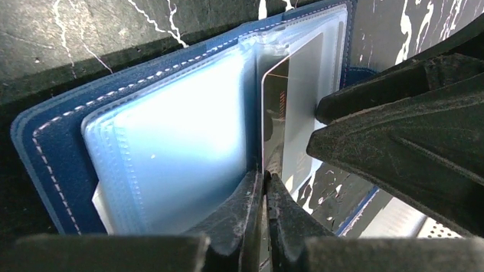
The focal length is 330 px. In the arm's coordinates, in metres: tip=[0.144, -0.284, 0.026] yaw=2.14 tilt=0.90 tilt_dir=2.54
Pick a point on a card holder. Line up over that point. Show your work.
Card holder: at (151, 130)
Spot straight below the gripper: (242, 165)
Error right in the picture ≈ -0.047 m
Error up in the picture ≈ 0.045 m
Picture right, in the arm's axes = (cos(yaw), sin(yaw)) = (cos(2.14), sin(2.14)) = (-0.539, 0.842)
Picture up, in the arm's axes = (-sin(yaw), cos(yaw)) = (-0.842, -0.539)
Move = error right × picture right + error up × picture up = -0.047 × (-0.539, 0.842) + 0.045 × (-0.842, -0.539) = (-0.013, -0.064) m
Goal = tip + move = (0.144, -0.284) + (-0.013, -0.064) = (0.131, -0.348) m
Distance to move = √((-0.013)² + (-0.064)²) = 0.065 m
Lined up to begin with (within 0.02 m)? 0.065 ≥ 0.02, so no
